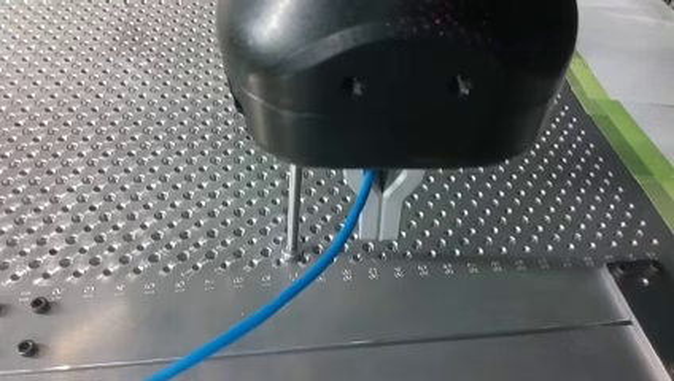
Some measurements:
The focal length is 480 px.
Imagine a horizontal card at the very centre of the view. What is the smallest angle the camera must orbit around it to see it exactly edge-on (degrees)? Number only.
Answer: 47
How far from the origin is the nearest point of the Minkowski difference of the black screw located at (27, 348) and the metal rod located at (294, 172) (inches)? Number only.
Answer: 6.7
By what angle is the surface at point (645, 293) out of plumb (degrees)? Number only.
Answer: 89
